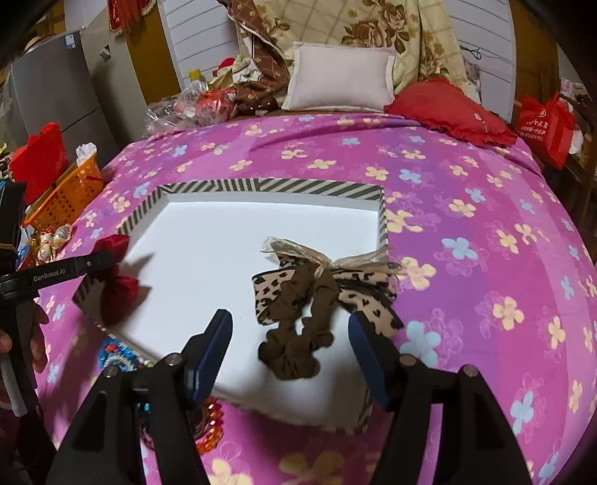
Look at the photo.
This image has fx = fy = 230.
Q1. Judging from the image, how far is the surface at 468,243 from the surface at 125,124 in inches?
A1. 78.3

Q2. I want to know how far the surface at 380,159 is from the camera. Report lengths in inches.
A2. 13.1

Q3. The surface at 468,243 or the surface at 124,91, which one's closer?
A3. surface at 468,243

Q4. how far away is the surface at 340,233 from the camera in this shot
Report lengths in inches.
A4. 9.2

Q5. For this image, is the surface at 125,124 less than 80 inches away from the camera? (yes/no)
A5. Yes.

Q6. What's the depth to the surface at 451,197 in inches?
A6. 9.9

